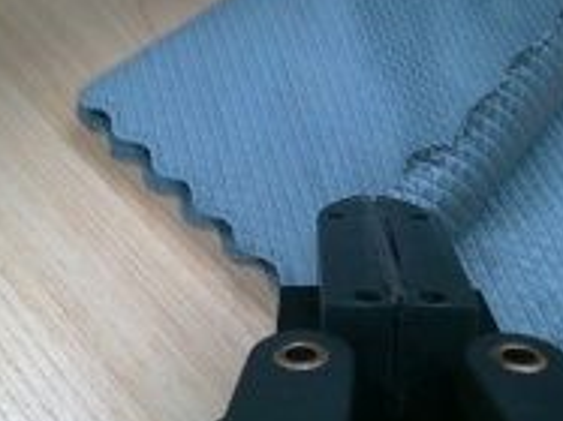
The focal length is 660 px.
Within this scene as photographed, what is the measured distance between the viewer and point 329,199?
0.134m

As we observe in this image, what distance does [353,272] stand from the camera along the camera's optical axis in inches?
3.29

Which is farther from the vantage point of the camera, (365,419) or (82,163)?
(82,163)

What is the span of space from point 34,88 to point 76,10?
0.032 m

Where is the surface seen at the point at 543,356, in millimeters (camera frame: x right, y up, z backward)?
(29, -16, -70)

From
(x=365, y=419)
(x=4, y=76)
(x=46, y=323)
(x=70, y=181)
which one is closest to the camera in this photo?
(x=365, y=419)

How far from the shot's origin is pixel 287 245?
0.128 meters

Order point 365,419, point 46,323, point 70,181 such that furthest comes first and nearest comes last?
point 70,181 → point 46,323 → point 365,419

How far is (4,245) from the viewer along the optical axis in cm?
14.2

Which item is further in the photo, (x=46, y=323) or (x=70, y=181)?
(x=70, y=181)

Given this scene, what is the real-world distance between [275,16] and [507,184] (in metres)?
0.081

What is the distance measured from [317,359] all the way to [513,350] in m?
0.022

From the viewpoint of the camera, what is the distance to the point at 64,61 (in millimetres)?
178

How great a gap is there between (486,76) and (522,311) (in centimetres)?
7.5

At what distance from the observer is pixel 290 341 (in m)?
0.074

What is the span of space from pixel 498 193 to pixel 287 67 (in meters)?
0.065

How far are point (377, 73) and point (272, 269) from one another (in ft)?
0.208

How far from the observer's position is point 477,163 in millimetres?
122

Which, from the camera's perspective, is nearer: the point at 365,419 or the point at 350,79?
the point at 365,419

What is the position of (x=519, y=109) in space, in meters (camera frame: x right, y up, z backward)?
(0.049, 0.021, -0.133)

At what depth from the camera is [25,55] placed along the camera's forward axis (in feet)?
0.589

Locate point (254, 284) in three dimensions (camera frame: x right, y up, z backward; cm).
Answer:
(-0.5, -1.5, -13.2)

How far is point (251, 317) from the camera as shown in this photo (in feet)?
0.420
